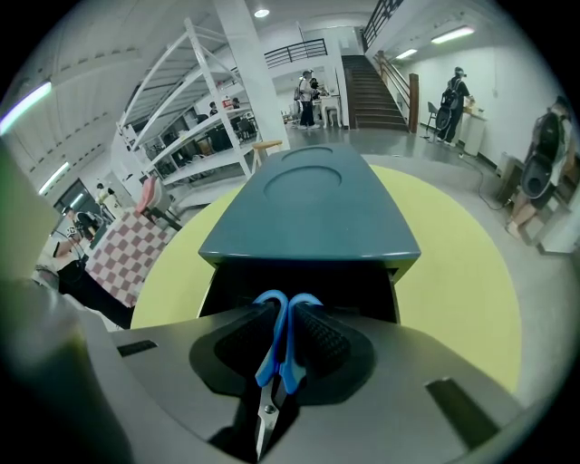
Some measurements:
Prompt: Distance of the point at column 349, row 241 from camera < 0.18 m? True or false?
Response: True

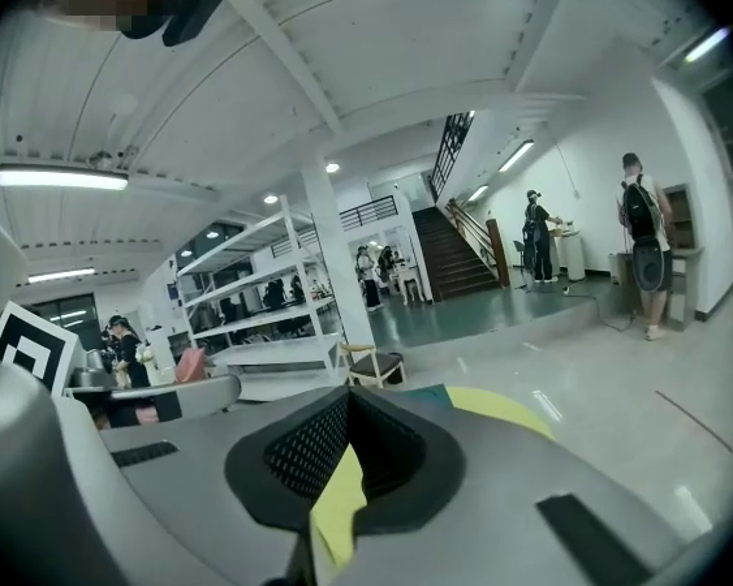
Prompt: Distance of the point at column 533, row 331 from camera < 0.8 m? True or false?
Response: False

